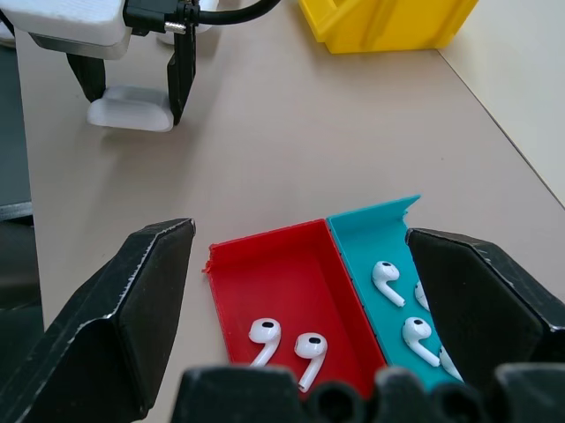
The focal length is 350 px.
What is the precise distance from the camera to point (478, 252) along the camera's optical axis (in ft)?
0.236

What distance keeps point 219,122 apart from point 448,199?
193 mm

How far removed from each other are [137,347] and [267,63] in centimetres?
30.6

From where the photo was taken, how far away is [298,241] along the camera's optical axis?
0.221 meters

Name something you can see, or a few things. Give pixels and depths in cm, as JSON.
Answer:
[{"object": "shallow red plastic tray", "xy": [288, 281], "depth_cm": 22.2}]

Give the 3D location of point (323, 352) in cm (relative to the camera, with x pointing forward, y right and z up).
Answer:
(19.8, 2.6, -8.2)

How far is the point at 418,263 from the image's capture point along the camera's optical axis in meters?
0.096

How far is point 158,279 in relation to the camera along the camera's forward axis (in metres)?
0.072

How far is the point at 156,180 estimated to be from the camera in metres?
0.247

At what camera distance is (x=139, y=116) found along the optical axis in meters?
0.239

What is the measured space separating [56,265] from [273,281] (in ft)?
0.428

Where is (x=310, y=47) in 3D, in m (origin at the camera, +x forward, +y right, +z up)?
(0.342, 0.032, 0.161)

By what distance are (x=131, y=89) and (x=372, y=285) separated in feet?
0.706

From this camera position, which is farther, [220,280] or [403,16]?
[403,16]

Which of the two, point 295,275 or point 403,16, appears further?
point 403,16

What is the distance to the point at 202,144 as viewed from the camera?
0.878 feet

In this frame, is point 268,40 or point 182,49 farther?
point 268,40

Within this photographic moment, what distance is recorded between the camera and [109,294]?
6.0 centimetres
